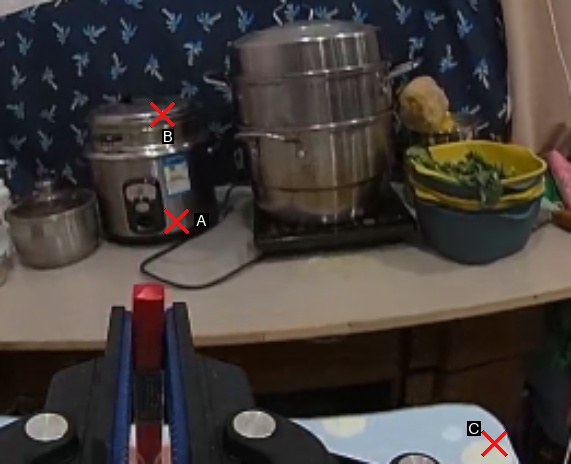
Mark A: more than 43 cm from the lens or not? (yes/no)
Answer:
Yes.
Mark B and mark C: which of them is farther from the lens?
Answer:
Mark B.
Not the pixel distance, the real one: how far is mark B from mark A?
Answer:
About 20.3 cm.
